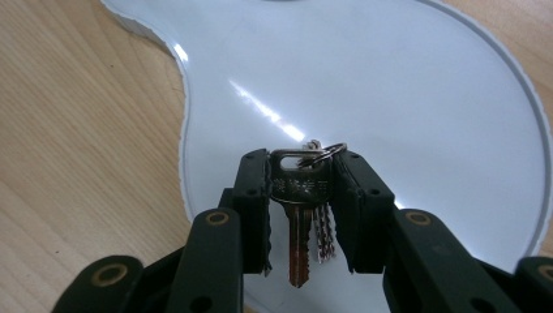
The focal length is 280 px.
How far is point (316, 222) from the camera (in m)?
0.103
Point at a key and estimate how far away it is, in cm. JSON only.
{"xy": [301, 185], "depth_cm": 9.9}
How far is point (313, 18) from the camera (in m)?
0.143
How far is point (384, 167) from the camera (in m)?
0.132
